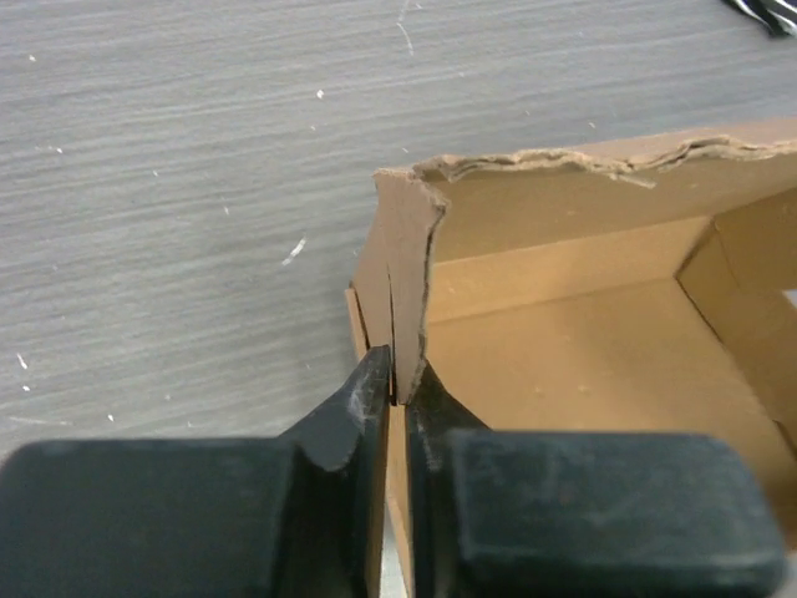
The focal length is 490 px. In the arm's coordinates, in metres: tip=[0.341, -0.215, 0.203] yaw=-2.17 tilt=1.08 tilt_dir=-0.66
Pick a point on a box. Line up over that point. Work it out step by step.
Box: pixel (604, 285)
Going straight down, the gripper lands at: (358, 377)
Offset right in the image: about 0.178 m
Offset up in the image: about 0.069 m
Image right, in the arm's axes = (cos(yaw), sin(yaw)) = (cos(-2.17), sin(-2.17)) = (-0.564, -0.826)
Image up, in the arm's axes = (-sin(yaw), cos(yaw)) = (0.826, -0.564)
Move = offset right * image right + offset up * image up = 0.178 * (-0.564, -0.826) + 0.069 * (0.826, -0.564) = (-0.043, -0.186) m
Target = tip + move = (0.341, -0.215) + (-0.043, -0.186) = (0.298, -0.401) m
Length of the move = sqrt((-0.043)^2 + (-0.186)^2) = 0.191 m
Lined up to begin with (within 0.02 m)? 0.191 >= 0.02, so no
